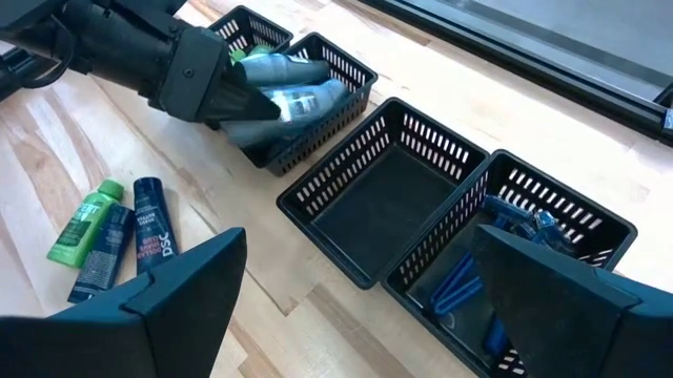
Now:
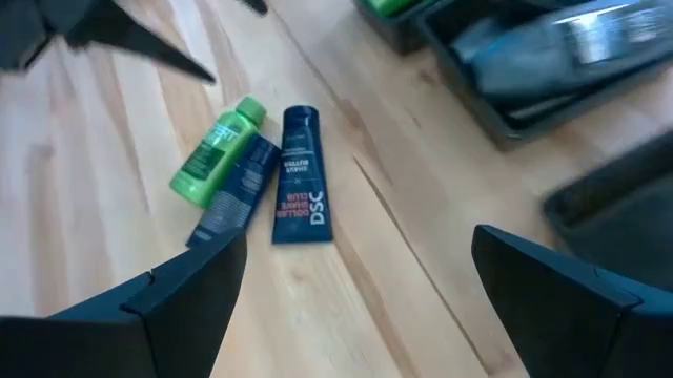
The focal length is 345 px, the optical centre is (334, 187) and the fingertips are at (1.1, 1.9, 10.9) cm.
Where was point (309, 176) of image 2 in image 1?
[156, 224]
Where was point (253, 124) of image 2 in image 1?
[113, 198]
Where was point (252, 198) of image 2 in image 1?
[117, 250]
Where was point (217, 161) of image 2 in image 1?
[85, 230]
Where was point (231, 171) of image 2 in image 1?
[97, 234]
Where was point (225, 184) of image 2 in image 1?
[94, 244]
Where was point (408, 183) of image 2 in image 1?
[226, 211]
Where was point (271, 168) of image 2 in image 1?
[129, 225]
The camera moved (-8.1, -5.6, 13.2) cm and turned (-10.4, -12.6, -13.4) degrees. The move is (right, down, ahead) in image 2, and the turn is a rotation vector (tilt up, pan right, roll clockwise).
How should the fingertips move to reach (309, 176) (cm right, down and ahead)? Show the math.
In image 1: (156, 224)
Lens distortion: small
With the camera's turn undone = (156, 224) rotated by (10.4, 12.6, 13.4) degrees = (246, 130)
Shift in x = 246 - 309 = -63 px
Pixels from centre = 246 - 334 = -88 px
Depth = (focal length × move right - pixels from centre × move ahead) / shift = (345 × (-8.1) - (-88) × 13.2) / (-63) = (-2794.5 - (-1161.6)) / (-63) = -1632.9 / (-63) = 25.9 cm
Right of the camera = (x - centre x) × depth / focal length = (309 - 334) × 25.9 / 345 = -1.9 cm
Down from the camera = (y - centre y) × depth / focal length = (176 - 187) × 25.9 / 345 = -0.8 cm
Offset = (right, down, depth) - fingertips = (-1.9, -0.8, 25.9) - (1.1, 1.9, 10.9) = (-3.0, -2.7, 15.0) cm
Between the fingers? no
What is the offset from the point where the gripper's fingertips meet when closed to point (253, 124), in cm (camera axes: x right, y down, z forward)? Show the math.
In image 1: (113, 198)
Lens distortion: small, but the point shifts too little to triangulate reliably
Estimated depth ≈ 28.1 cm
Right of the camera = (x - centre x) × depth / focal length = (253 - 334) × 28.1 / 345 = -6.6 cm
Down from the camera = (y - centre y) × depth / focal length = (124 - 187) × 28.1 / 345 = -5.1 cm
Offset = (right, down, depth) - fingertips = (-6.6, -5.1, 28.1) - (1.1, 1.9, 10.9) = (-7.7, -7.0, 17.2) cm
Between the fingers? no
